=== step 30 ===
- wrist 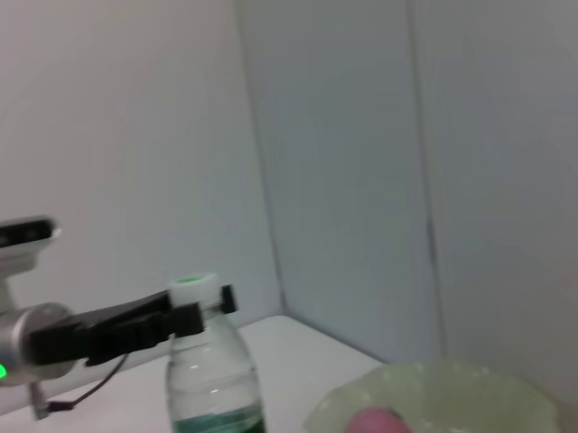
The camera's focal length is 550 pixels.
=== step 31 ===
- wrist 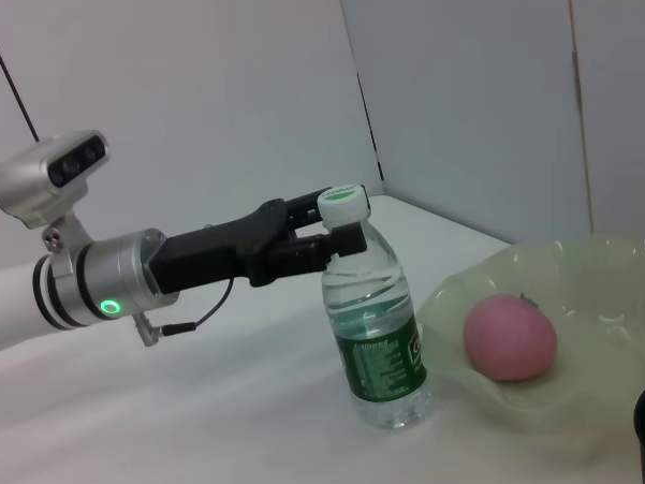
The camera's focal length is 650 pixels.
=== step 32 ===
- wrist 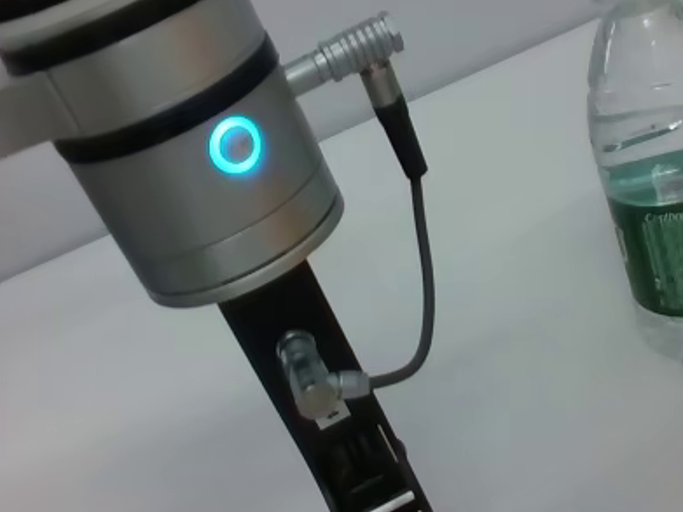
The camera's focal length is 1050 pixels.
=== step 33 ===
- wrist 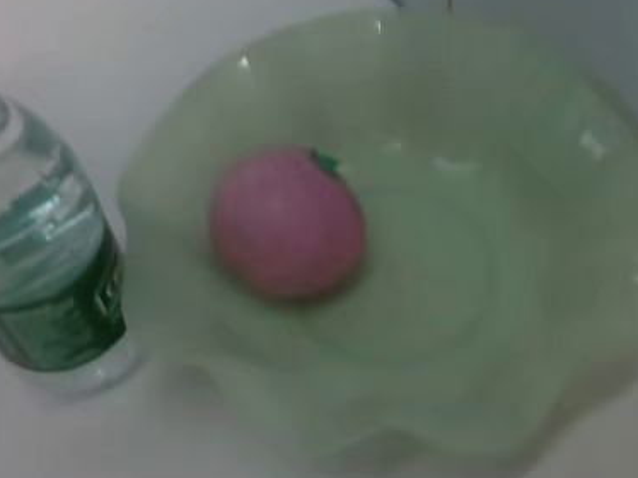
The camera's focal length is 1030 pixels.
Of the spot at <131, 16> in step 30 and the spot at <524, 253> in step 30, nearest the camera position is the spot at <524, 253> in step 30.
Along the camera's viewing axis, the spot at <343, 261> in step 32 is 64 centimetres out.
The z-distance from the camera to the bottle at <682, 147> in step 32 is 39 centimetres.
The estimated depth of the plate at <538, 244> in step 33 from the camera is 45 centimetres.
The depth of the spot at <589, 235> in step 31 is 58 centimetres.
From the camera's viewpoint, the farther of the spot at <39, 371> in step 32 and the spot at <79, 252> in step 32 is the spot at <79, 252> in step 32.
